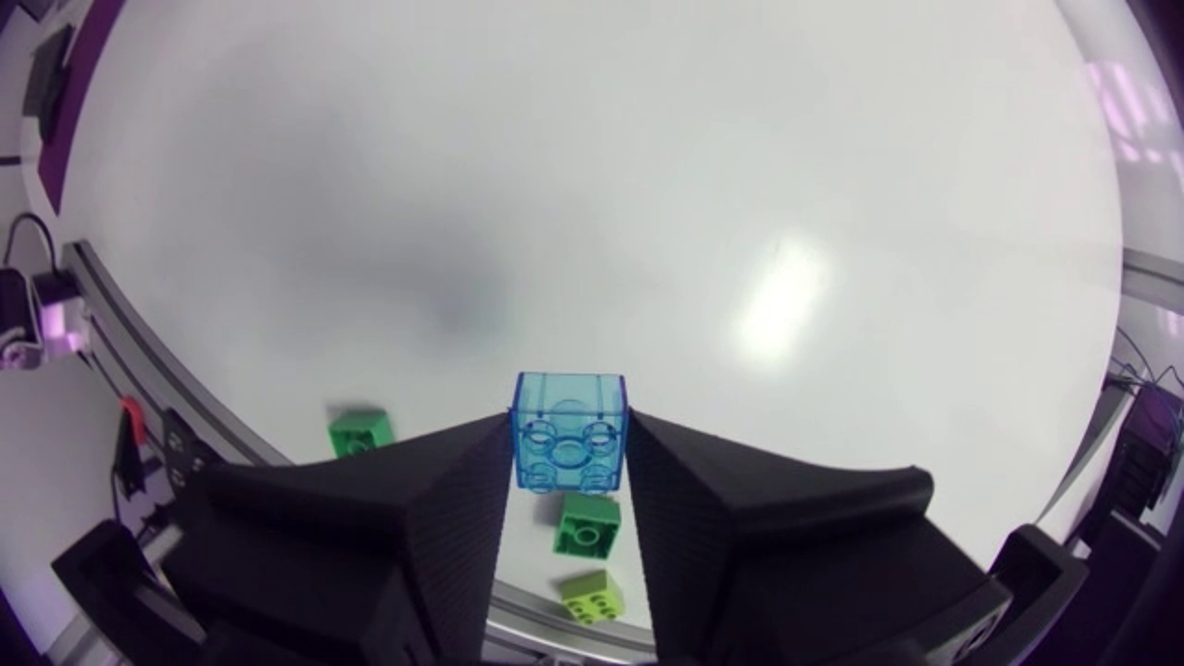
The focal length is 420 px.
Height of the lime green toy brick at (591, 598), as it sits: 2.1 centimetres.
